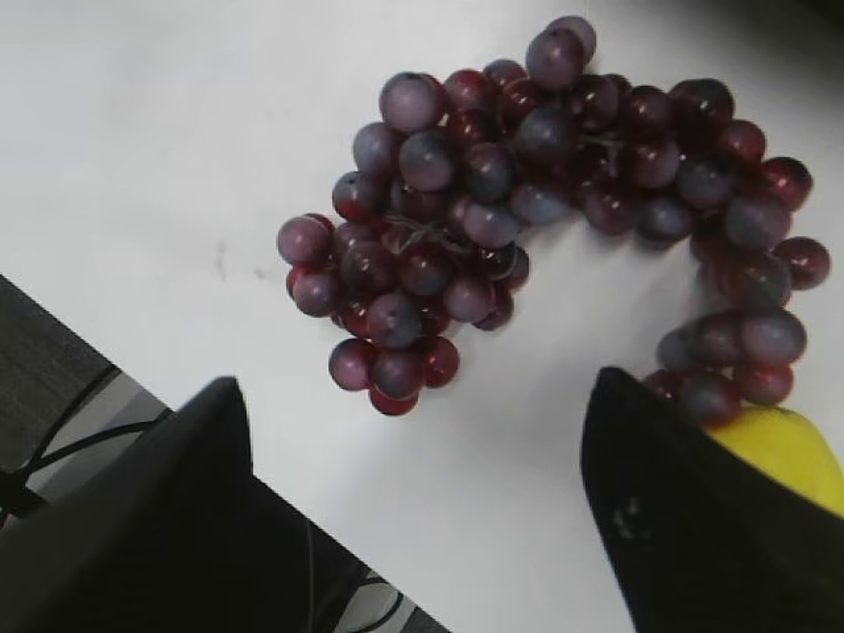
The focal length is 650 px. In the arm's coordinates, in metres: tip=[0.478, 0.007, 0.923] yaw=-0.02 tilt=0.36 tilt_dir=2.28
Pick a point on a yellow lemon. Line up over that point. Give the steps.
Yellow lemon: at (785, 455)
Going straight down, the gripper lands at: (486, 319)
Offset right in the image ≈ 0.090 m
Offset up in the image ≈ -0.031 m
Image right, in the arm's axes = (cos(yaw), sin(yaw)) = (cos(-0.02), sin(-0.02)) = (1.000, -0.020)
Image up, in the arm's axes = (-sin(yaw), cos(yaw)) = (0.020, 1.000)
Move = offset right · image right + offset up · image up = 0.090 · (1.000, -0.020) + (-0.031) · (0.020, 1.000) = (0.089, -0.033) m
New position = tip + move = (0.478, 0.007) + (0.089, -0.033) = (0.567, -0.026) m
Length of the move = √(0.089² + (-0.033)²) = 0.095 m
Lined up to begin with (within 0.02 m)? 0.095 ≥ 0.02, so no
